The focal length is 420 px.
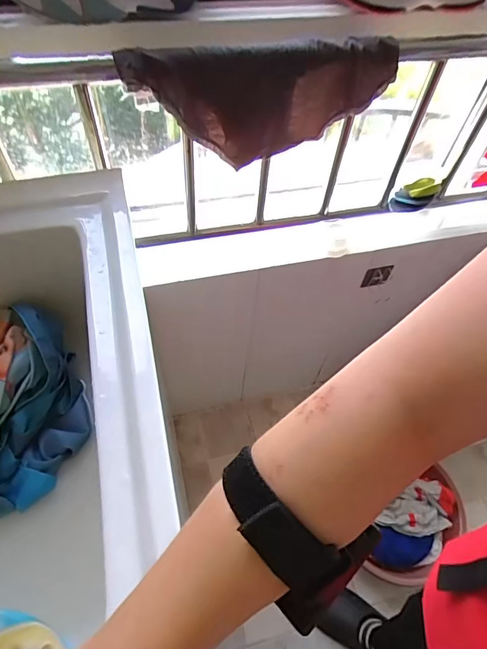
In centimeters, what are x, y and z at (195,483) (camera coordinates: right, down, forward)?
(-14.9, 49.0, 129.4)

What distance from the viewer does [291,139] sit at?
65.5 centimetres

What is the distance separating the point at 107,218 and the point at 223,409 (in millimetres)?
970

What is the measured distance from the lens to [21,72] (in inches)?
19.56

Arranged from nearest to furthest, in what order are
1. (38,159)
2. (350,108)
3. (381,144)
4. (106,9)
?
(106,9) < (350,108) < (38,159) < (381,144)

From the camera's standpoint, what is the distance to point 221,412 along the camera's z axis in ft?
4.534

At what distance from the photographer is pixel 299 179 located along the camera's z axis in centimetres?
89.1

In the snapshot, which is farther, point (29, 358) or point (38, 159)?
point (38, 159)

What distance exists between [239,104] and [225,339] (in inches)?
30.34

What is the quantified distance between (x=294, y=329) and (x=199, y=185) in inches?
23.45

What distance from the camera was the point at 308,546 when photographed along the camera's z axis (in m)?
0.188

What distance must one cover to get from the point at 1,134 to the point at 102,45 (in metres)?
0.267

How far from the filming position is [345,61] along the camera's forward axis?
0.567m

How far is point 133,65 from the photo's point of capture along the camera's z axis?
19.70 inches

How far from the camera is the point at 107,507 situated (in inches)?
12.78

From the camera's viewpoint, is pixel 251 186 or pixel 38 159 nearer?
pixel 38 159

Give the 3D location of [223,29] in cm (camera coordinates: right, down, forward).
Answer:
(-2.7, -39.3, 55.4)

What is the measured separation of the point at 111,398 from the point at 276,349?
1.003m

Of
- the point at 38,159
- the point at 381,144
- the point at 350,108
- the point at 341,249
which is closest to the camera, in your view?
the point at 350,108

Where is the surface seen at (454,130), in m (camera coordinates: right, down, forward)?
(0.443, -0.406, 0.877)

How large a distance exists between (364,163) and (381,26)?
959mm

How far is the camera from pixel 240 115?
0.598 metres

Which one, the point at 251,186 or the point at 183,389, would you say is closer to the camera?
the point at 251,186
